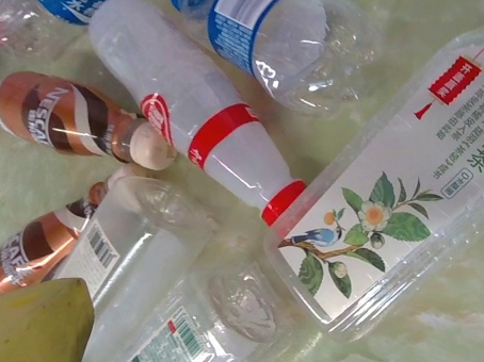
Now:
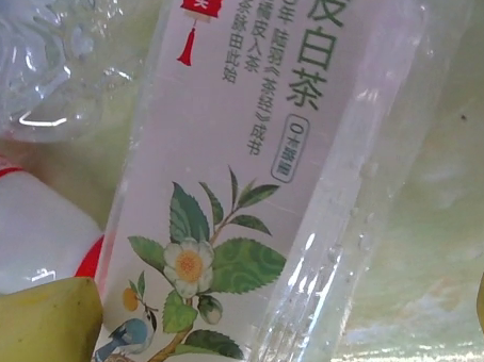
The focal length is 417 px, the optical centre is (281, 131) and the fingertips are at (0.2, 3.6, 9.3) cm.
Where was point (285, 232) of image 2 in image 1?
[436, 221]
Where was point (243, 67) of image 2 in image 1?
[450, 135]
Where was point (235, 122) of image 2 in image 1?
[431, 158]
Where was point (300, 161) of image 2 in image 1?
[459, 191]
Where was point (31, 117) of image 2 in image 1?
[304, 97]
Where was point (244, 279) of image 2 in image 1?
[403, 234]
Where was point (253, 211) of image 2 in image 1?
[423, 204]
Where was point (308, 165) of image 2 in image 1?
[462, 195]
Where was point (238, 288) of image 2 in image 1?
[398, 236]
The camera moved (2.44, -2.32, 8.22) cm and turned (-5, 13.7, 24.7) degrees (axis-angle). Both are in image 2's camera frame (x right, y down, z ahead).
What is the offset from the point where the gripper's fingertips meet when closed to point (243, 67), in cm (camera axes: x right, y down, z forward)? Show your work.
In image 1: (450, 135)
Lens distortion: small
With the camera's turn undone = (450, 135) rotated by (5, -13.7, -24.7) degrees = (326, 53)
Disparity in x = 326 - 243 = 83 px
Pixels from centre = 326 - 281 = 45 px
Depth = (focal length · move right - pixels from centre · move ahead) / disparity = (417 · 2.44 - 45 · 8.22) / 83 = (1017.48 - 369.9) / 83 = 647.58 / 83 = 7.8 cm
Right of the camera = (x - centre x) · depth / focal length = (243 - 281) · 7.8 / 417 = -0.7 cm
Down from the camera = (y - centre y) · depth / focal length = (67 - 131) · 7.8 / 417 = -1.2 cm
From the fingertips = (right, down, depth) - fingertips = (-0.7, -1.2, 7.8) - (0.2, 3.6, 9.3) = (-0.9, -4.8, -1.5) cm
Would closing now pinch that exact spot? no
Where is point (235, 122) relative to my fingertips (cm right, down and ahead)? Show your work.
In image 1: (431, 158)
Lens distortion: small
With the camera's turn undone = (431, 158) rotated by (5, -13.7, -24.7) degrees = (319, 81)
Disparity in x = 319 - 235 = 84 px
Pixels from centre = 319 - 281 = 38 px
Depth = (focal length · move right - pixels from centre · move ahead) / disparity = (417 · 2.44 - 38 · 8.22) / 84 = (1017.48 - 312.36) / 84 = 705.12 / 84 = 8.4 cm
Right of the camera = (x - centre x) · depth / focal length = (235 - 281) · 8.4 / 417 = -0.9 cm
Down from the camera = (y - centre y) · depth / focal length = (122 - 131) · 8.4 / 417 = -0.2 cm
From the fingertips = (right, down, depth) - fingertips = (-0.9, -0.2, 8.4) - (0.2, 3.6, 9.3) = (-1.1, -3.8, -0.9) cm
Would closing now pinch that exact spot? no
